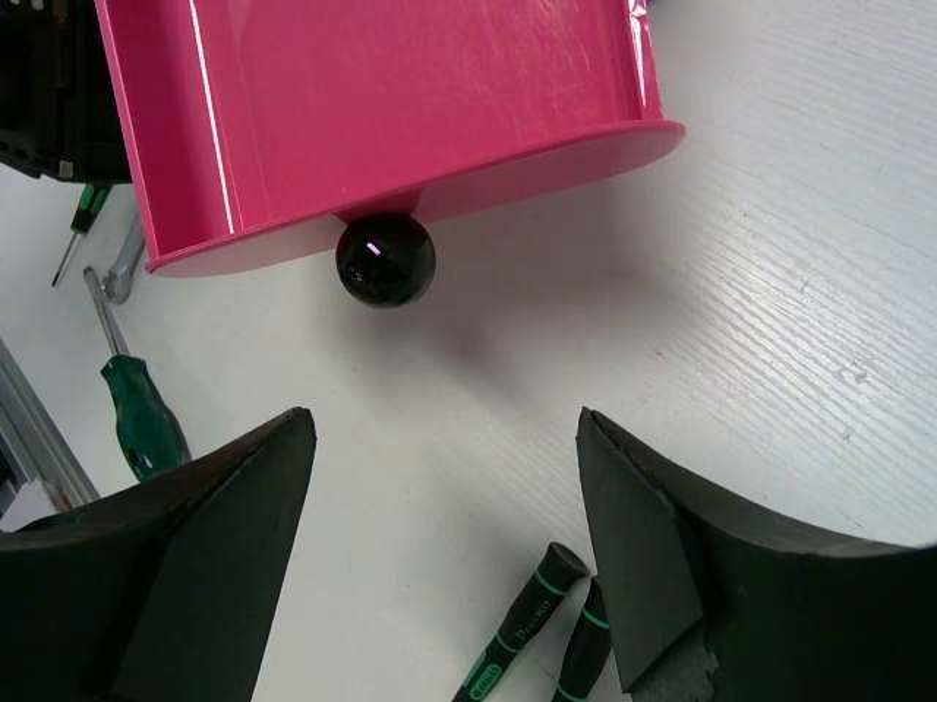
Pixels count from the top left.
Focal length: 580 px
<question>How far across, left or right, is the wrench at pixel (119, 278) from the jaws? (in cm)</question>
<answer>Left by 24.9 centimeters</answer>
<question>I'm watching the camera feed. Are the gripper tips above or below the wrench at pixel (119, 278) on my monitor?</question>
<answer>Below</answer>
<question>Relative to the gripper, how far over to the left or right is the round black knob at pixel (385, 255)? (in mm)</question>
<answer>Left by 18 millimeters</answer>
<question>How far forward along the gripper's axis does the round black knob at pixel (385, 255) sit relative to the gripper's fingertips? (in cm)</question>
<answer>4.5 centimeters</answer>
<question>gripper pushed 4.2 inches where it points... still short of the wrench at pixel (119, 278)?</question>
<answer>Yes</answer>
